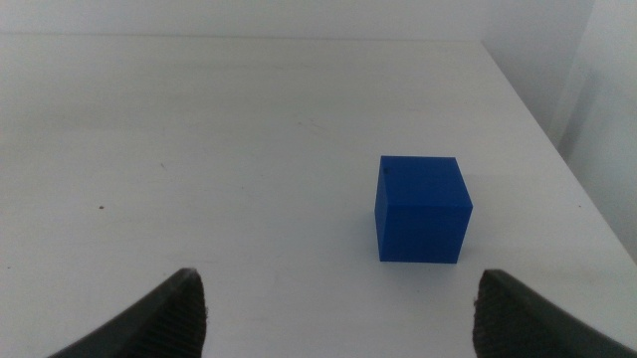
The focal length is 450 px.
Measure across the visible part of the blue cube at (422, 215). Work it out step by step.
True span ~ 7.0 cm
Opposite edges: (422, 261), (424, 157)
Span in pixels = sqrt((424 - 422)**2 + (261 - 157)**2) = 104 px
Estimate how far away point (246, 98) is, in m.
0.474
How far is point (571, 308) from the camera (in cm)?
28.0
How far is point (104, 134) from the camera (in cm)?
41.5
